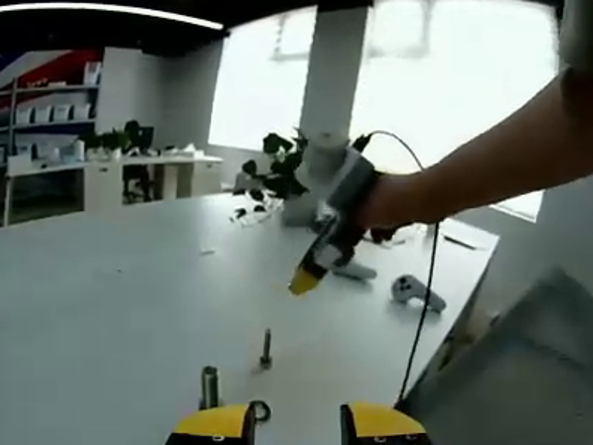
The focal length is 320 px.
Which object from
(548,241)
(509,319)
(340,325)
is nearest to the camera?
(509,319)

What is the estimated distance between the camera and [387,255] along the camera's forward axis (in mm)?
973

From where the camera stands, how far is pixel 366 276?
2.434 ft

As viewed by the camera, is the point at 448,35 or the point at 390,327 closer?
the point at 390,327

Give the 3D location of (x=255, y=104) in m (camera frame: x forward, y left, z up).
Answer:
(3.842, 0.514, 1.521)

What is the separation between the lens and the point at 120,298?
515 millimetres

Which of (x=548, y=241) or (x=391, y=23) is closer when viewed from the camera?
(x=548, y=241)

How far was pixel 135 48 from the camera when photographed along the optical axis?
4625 mm

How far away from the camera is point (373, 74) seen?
2753 mm

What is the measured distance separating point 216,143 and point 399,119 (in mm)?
2706

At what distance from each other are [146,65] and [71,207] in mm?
2941

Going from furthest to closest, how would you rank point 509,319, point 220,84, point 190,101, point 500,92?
1. point 190,101
2. point 220,84
3. point 500,92
4. point 509,319

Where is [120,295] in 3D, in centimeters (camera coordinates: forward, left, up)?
(52.7, 33.6, -13.0)

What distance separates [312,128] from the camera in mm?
3151

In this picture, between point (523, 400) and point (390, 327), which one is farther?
point (390, 327)

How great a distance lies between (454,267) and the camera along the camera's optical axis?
0.968m

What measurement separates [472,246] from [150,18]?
562.2cm

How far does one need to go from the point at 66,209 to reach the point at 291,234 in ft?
13.370

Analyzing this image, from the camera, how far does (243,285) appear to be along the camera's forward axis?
648mm

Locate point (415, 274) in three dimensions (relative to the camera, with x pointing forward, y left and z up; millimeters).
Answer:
(852, -340, -143)

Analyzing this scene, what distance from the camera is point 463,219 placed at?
2.336 m

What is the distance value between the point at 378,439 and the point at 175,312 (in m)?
0.500

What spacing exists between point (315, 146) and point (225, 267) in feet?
1.580
